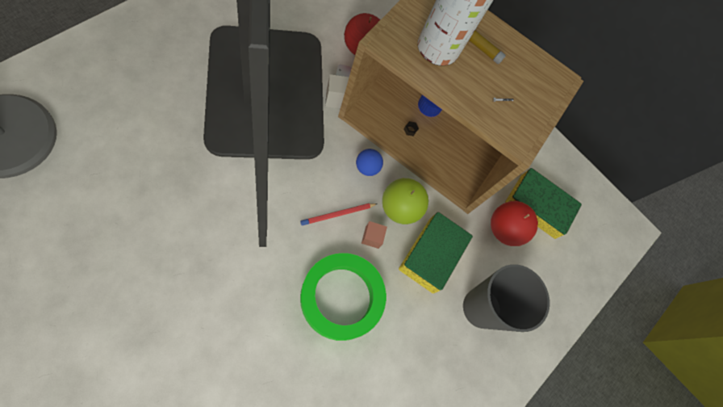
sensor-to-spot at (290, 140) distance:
26.6 inches
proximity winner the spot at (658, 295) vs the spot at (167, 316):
the spot at (167, 316)
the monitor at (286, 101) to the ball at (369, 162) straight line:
6.3 inches
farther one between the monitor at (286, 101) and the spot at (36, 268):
the monitor at (286, 101)
